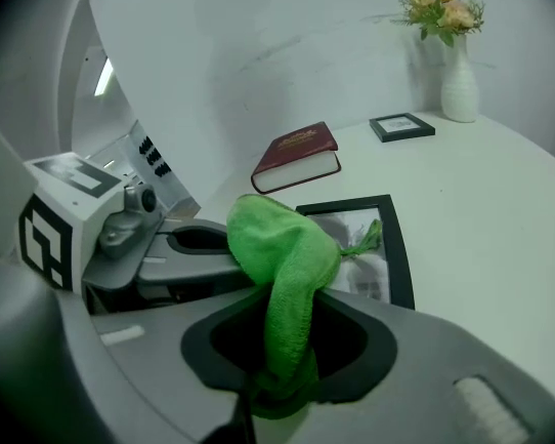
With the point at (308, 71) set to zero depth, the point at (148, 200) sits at -20.0 centimeters.
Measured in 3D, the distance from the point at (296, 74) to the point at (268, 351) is 54.2 centimeters.
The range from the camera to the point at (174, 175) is 351.6 centimeters.
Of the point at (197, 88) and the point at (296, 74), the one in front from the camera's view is the point at (296, 74).
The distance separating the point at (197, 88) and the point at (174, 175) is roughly 397.1 centimeters.
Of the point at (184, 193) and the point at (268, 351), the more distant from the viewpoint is the point at (184, 193).
